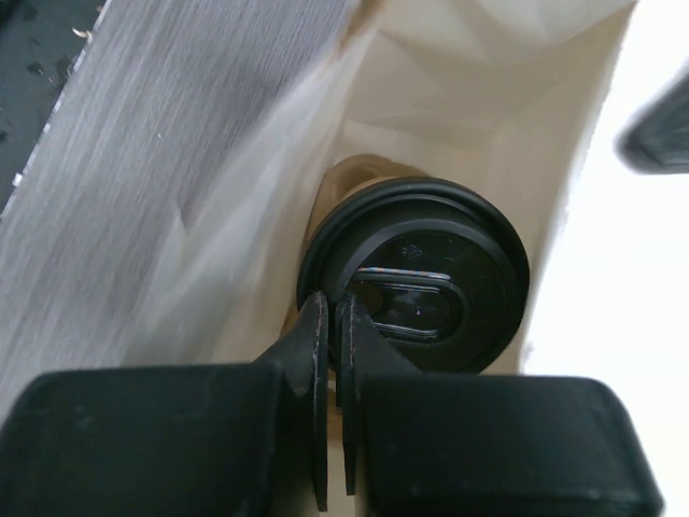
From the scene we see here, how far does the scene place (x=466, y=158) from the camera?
0.34 meters

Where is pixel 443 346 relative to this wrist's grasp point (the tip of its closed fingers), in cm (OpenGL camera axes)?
(4.0, -1.6, -1.1)

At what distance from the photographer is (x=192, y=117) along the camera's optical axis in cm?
29.6

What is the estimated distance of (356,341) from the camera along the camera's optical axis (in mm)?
102

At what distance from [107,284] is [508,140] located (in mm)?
322

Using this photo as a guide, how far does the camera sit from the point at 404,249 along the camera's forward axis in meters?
0.15

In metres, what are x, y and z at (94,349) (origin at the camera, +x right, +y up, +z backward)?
(-0.167, -0.061, -0.277)

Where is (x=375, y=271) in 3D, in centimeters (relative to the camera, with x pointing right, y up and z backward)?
(1.0, -0.5, -15.0)

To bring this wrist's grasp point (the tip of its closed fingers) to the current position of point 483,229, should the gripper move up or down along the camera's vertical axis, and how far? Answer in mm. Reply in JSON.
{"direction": "up", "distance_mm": 28}

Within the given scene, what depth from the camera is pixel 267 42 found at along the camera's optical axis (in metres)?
0.32

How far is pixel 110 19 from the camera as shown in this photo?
26.1cm

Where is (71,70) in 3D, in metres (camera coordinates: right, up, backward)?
(-0.169, 0.115, -0.256)

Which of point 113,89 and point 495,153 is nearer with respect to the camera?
point 113,89

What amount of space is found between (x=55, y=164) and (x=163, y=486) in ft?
0.94

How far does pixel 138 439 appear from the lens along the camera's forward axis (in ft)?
0.10

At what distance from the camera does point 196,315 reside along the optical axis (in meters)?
0.30

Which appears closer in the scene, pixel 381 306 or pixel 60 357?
pixel 381 306

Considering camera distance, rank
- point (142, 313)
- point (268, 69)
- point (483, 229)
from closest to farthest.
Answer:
point (483, 229) → point (142, 313) → point (268, 69)

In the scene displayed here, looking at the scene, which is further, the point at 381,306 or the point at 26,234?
the point at 26,234

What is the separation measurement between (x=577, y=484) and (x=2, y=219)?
0.31 metres

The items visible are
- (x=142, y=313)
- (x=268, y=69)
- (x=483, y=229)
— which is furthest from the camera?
(x=268, y=69)

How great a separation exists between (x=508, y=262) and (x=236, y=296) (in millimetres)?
213

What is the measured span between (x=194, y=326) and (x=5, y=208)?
5.20 inches

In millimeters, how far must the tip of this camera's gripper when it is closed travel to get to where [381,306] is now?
19

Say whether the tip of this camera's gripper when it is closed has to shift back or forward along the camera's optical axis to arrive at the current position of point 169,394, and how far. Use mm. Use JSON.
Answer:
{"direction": "back", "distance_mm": 116}

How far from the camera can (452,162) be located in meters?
0.34

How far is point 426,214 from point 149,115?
0.22m
